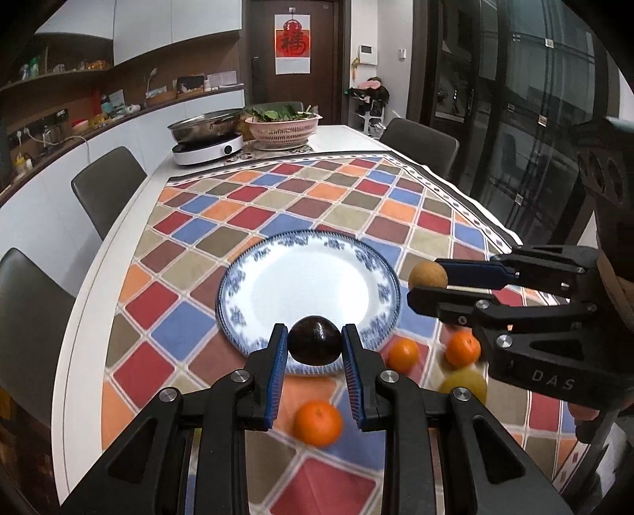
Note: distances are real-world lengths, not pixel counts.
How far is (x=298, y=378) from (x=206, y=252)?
23.9cm

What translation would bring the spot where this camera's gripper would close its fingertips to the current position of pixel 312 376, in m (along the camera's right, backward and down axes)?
(-0.002, -0.086, 0.068)

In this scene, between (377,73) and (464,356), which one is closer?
(464,356)

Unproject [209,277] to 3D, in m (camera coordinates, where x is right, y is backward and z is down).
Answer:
(-0.143, -0.311, 0.012)

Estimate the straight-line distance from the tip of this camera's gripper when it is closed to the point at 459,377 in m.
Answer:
0.146

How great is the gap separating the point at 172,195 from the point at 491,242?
71.6 centimetres

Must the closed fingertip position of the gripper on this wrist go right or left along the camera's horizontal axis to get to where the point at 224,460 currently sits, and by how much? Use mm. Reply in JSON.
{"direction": "left", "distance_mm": 22}

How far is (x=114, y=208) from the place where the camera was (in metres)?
0.582

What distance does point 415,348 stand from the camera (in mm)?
211

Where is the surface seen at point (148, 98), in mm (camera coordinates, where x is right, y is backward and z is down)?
(-1328, -1238, -1372)

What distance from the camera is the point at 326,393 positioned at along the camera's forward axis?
204 millimetres

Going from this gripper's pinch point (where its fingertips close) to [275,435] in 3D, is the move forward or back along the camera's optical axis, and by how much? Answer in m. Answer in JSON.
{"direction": "forward", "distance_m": 0.044}

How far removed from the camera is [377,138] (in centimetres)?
180.4

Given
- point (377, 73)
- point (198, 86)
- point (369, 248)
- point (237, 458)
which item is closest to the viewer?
point (237, 458)

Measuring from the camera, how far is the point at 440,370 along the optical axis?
0.214 meters

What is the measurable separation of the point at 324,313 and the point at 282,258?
105 mm

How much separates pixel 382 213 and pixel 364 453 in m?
0.382

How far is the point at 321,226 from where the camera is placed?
1.299ft

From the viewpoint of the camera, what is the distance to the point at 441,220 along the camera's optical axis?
422 mm

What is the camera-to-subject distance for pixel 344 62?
1.608 metres

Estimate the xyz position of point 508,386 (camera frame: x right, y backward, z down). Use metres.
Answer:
(0.221, -0.187, 0.133)

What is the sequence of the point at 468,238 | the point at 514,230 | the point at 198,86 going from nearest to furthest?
the point at 468,238 < the point at 514,230 < the point at 198,86

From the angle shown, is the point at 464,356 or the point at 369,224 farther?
the point at 369,224

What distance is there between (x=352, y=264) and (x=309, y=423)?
0.213m

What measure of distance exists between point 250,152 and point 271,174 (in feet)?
0.804

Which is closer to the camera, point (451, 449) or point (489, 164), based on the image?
point (451, 449)

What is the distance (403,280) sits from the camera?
0.309 metres
